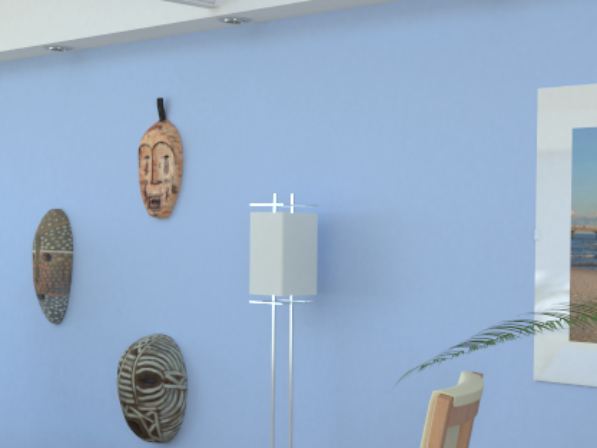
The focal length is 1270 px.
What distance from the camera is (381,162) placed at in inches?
179

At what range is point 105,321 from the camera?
5724 mm

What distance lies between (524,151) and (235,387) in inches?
65.5

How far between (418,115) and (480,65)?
0.31 meters

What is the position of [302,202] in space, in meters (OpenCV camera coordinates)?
(0.02, -0.08, 4.82)

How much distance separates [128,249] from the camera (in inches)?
221

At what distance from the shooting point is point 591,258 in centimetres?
389

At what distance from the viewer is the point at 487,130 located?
4.20m

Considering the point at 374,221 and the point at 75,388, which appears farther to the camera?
the point at 75,388

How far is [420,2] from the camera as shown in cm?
442

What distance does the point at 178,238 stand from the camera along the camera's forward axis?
5.36 meters

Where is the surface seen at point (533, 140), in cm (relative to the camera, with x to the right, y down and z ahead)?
(76, -27, 406)

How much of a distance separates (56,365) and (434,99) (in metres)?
2.53

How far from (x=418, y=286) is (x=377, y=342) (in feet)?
0.93

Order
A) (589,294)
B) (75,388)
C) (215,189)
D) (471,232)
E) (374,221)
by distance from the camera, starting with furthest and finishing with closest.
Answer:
(75,388) > (215,189) > (374,221) > (471,232) > (589,294)

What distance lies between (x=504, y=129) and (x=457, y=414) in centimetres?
125

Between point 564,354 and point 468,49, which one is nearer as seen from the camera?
point 564,354

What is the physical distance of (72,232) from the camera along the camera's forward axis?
5914 millimetres

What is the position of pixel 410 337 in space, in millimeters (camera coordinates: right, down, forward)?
(392, 397, 4430)

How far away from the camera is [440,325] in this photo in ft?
14.2

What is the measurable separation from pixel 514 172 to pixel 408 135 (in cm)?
48

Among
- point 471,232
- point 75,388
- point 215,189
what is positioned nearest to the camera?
point 471,232

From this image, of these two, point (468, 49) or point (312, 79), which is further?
point (312, 79)
